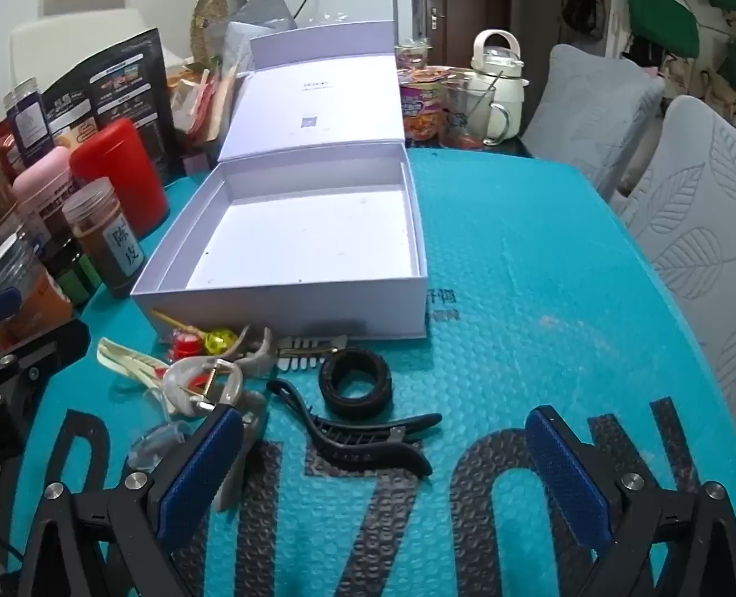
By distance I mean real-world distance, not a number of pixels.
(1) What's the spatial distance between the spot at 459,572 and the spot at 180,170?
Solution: 58.1 centimetres
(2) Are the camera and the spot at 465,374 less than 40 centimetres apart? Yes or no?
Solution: Yes
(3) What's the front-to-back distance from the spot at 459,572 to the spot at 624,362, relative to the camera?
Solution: 7.4 centimetres
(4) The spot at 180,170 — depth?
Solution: 45.2 centimetres
